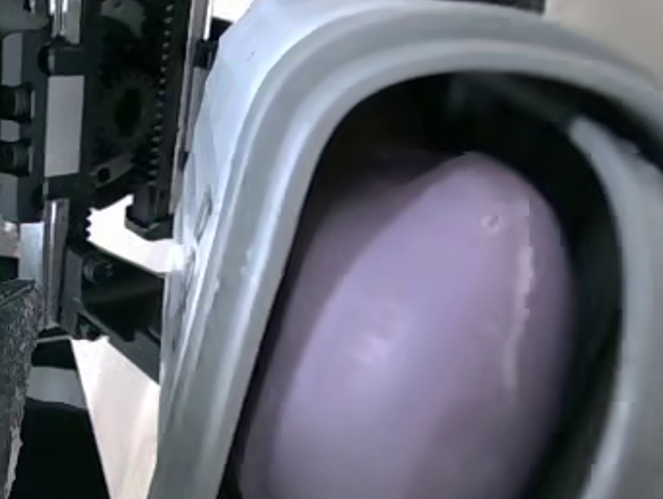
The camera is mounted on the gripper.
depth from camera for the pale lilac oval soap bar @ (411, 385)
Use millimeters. 58 mm
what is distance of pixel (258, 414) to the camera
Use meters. 0.064 m
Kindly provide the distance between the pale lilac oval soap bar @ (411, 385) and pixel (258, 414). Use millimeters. 14 mm
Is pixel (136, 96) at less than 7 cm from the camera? No
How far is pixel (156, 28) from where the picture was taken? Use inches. 5.7 in
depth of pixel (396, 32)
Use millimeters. 62 mm
